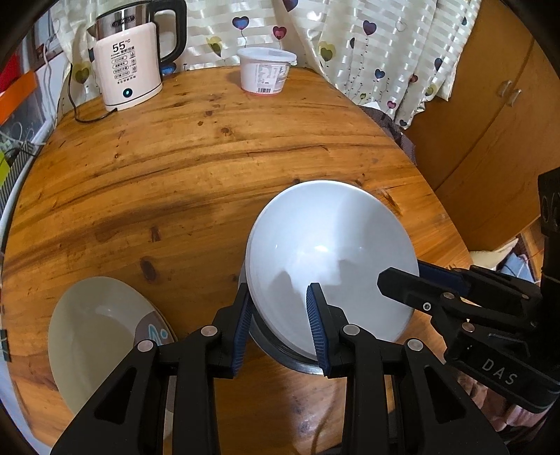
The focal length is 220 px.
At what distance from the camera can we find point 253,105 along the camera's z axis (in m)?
0.339

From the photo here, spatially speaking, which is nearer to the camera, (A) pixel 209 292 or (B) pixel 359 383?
(B) pixel 359 383

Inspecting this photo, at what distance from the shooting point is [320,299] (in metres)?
0.098

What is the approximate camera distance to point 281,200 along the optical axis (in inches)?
4.98

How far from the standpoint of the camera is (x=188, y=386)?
4.9cm

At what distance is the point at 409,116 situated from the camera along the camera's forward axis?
727 mm

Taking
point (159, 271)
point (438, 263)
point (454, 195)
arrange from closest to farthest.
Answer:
point (159, 271) → point (438, 263) → point (454, 195)

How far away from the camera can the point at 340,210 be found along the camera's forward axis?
14.9 cm

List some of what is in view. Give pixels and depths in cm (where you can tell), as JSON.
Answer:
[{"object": "metal bowl", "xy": [280, 347]}, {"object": "white plastic tub", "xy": [266, 72], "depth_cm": 31.5}, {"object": "white electric kettle", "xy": [130, 67]}, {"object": "round wooden table", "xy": [210, 147], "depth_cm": 26.6}, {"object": "wooden cabinet", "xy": [490, 116]}, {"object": "beige plate", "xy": [98, 333]}]

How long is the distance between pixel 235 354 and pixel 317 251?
0.341 ft

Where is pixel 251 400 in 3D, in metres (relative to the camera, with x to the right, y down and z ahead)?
(-0.022, 0.138, 0.140)

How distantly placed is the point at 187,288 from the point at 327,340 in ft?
0.475

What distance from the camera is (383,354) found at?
0.066 meters

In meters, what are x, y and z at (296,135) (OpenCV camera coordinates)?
(0.028, -0.152, 0.307)

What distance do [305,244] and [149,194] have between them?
18.9 cm

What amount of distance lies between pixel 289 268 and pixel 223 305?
0.244 feet

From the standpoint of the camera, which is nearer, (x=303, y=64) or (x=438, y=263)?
(x=438, y=263)

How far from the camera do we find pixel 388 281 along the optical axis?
11.9 cm
